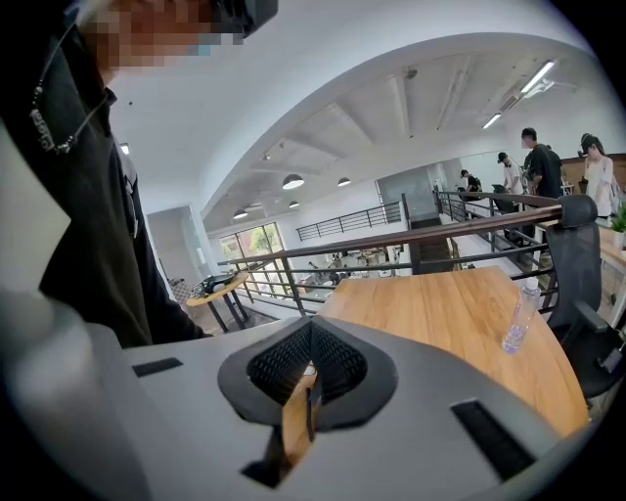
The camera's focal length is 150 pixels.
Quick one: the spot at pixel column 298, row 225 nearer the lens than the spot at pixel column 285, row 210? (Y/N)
N.
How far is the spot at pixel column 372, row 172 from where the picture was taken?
I'd estimate 5.47 meters.
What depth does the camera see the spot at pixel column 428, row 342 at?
Looks like 0.37 meters.
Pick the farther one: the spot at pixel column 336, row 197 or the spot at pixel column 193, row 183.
The spot at pixel column 336, row 197 is the more distant one.
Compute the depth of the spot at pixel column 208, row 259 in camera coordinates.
Maybe 2.60 meters.
